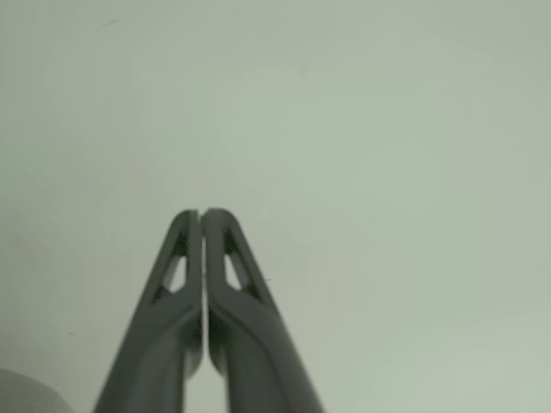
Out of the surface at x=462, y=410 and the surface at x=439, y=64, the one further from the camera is the surface at x=462, y=410.
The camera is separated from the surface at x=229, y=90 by 63cm.
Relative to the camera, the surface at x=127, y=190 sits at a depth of 70cm.
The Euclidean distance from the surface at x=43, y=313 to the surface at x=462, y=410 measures 82cm.
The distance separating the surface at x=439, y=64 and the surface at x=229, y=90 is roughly 26cm.
